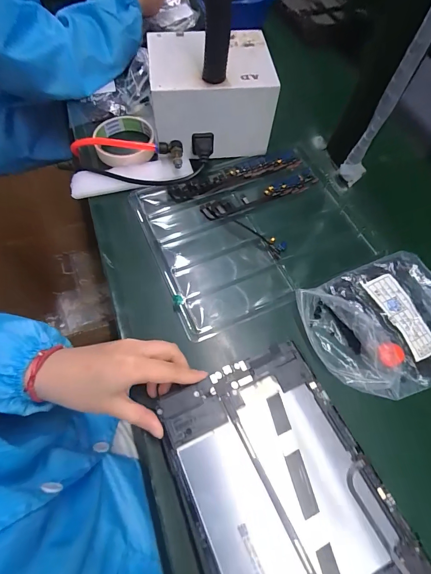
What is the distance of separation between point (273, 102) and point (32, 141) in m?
0.481

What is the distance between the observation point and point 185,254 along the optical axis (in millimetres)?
388

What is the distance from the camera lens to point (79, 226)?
0.886 m

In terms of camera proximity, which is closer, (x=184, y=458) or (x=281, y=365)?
(x=184, y=458)

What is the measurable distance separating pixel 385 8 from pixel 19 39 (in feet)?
2.306

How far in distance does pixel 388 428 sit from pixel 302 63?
0.821m

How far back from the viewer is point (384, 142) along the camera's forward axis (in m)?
0.500

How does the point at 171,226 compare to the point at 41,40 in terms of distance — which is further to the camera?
the point at 41,40

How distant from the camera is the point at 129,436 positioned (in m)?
0.439

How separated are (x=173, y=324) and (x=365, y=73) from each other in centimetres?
78.0

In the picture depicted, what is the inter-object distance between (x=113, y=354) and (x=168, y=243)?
169 millimetres

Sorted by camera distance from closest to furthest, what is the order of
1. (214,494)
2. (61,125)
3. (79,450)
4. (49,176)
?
1. (214,494)
2. (79,450)
3. (61,125)
4. (49,176)

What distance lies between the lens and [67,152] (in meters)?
0.652

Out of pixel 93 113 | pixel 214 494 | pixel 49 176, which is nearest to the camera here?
pixel 214 494

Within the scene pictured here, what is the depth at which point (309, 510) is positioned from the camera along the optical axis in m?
0.246

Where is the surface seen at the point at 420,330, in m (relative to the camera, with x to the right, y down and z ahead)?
(0.223, 0.048, 0.340)

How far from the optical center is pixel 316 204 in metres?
0.423

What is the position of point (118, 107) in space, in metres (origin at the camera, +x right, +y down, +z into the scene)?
(-0.153, -0.283, 0.493)

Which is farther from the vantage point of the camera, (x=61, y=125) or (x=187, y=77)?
(x=61, y=125)

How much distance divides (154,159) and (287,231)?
213 millimetres

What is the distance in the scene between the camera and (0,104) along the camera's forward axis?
1.852ft

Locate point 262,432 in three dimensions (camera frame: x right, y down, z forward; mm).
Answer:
(42, 129, 277)

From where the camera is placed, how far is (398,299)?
352 mm
